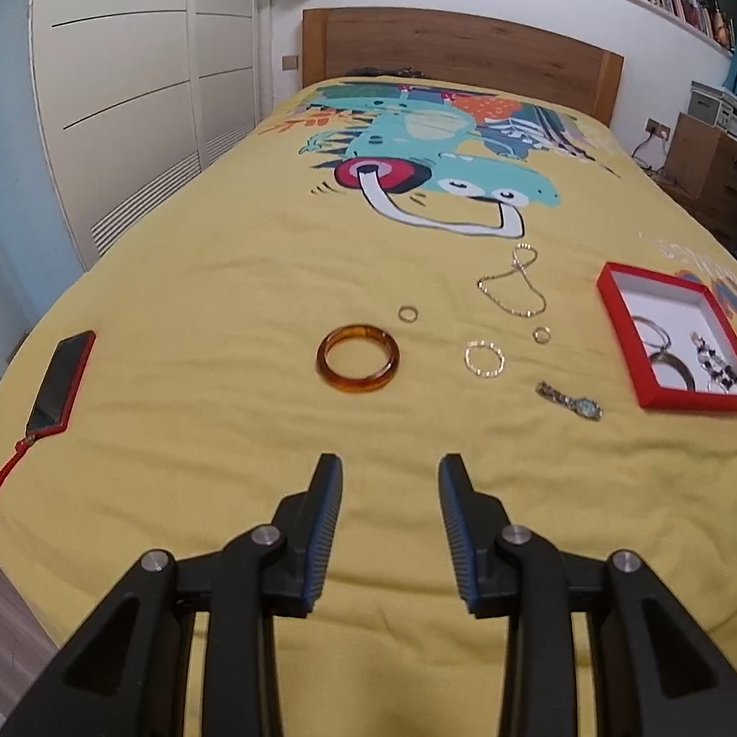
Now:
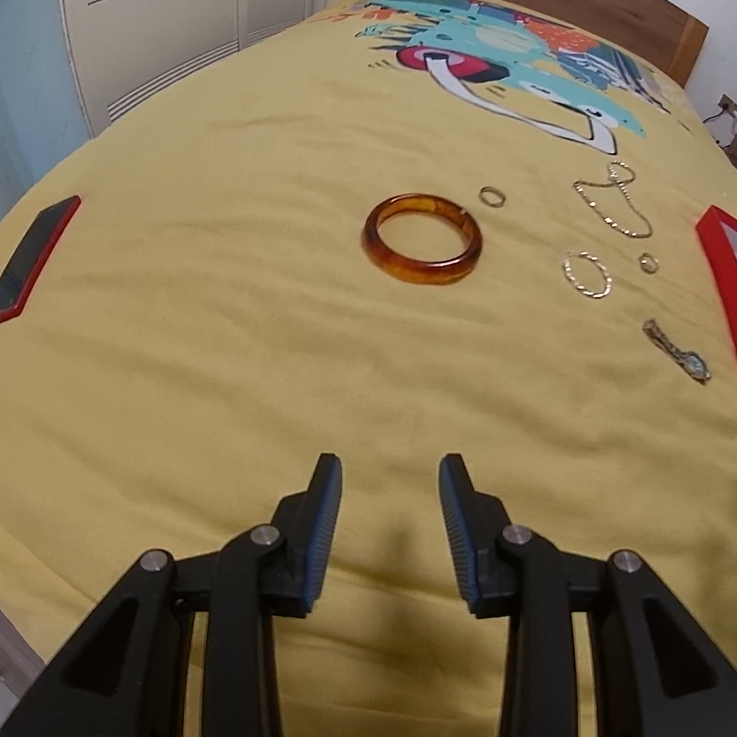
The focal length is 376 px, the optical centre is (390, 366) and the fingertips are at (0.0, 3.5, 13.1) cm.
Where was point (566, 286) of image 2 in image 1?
[466, 373]
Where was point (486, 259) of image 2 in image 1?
[403, 367]
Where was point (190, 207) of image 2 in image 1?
[190, 348]
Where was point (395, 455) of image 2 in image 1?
[352, 506]
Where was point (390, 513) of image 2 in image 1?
[358, 541]
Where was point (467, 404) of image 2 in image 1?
[395, 470]
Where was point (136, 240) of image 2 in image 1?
[152, 374]
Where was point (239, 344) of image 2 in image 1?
[243, 447]
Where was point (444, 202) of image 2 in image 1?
[371, 328]
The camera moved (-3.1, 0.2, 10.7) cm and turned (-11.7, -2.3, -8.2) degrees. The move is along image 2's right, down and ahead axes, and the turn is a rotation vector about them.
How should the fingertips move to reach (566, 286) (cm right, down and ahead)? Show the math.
In image 1: (466, 373)
Lens distortion: too large to triangulate
Estimated depth: about 23.1 cm
Right of the camera: about 11.9 cm
Down from the camera: about -5.4 cm
Offset = (right, down, depth) - fingertips = (11.9, -5.4, 23.1) - (0.0, 3.5, 13.1) = (11.9, -8.9, 10.0) cm
Would closing now pinch that exact spot? no
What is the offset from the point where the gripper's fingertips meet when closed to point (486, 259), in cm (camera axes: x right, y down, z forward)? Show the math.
In image 1: (403, 367)
Lens distortion: too large to triangulate
Estimated depth: about 23.3 cm
Right of the camera: about 6.2 cm
Down from the camera: about -6.9 cm
Offset = (right, down, depth) - fingertips = (6.2, -6.9, 23.3) - (0.0, 3.5, 13.1) = (6.2, -10.4, 10.2) cm
Would closing now pinch that exact spot? no
